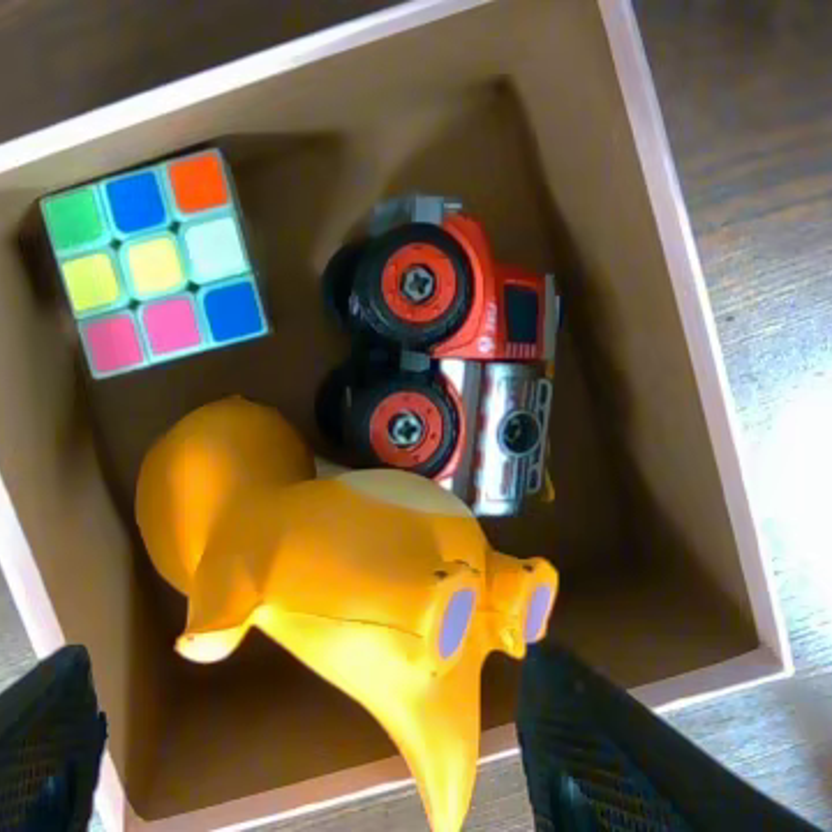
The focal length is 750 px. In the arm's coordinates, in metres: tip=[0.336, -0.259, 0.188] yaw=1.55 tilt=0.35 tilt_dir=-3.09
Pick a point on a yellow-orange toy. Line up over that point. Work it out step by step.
Yellow-orange toy: at (347, 562)
Spot straight below the gripper: (325, 491)
Error right in the image ≈ 0.006 m
Error up in the image ≈ -0.016 m
Image right, in the arm's axes = (cos(yaw), sin(yaw)) = (cos(1.55), sin(1.55)) = (0.021, 1.000)
Image up, in the arm's axes = (-sin(yaw), cos(yaw)) = (-1.000, 0.021)
Move = error right · image right + error up · image up = 0.006 · (0.021, 1.000) + (-0.016) · (-1.000, 0.021) = (0.016, 0.006) m
New position = tip + move = (0.336, -0.259) + (0.016, 0.006) = (0.352, -0.253) m
Distance to move = √(0.016² + 0.006²) = 0.017 m
Already lined up (within 0.02 m)? 0.017 < 0.02, so yes
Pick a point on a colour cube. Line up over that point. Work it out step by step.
Colour cube: at (146, 243)
Spot straight below the gripper: (325, 491)
Error right in the image ≈ -0.055 m
Error up in the image ≈ 0.072 m
Image right, in the arm's axes = (cos(yaw), sin(yaw)) = (cos(1.55), sin(1.55)) = (0.021, 1.000)
Image up, in the arm's axes = (-sin(yaw), cos(yaw)) = (-1.000, 0.021)
Move = error right · image right + error up · image up = -0.055 · (0.021, 1.000) + 0.072 · (-1.000, 0.021) = (-0.073, -0.053) m
New position = tip + move = (0.336, -0.259) + (-0.073, -0.053) = (0.263, -0.312) m
Distance to move = √((-0.073)² + (-0.053)²) = 0.090 m
Already lined up (within 0.02 m)? 0.090 ≥ 0.02, so no
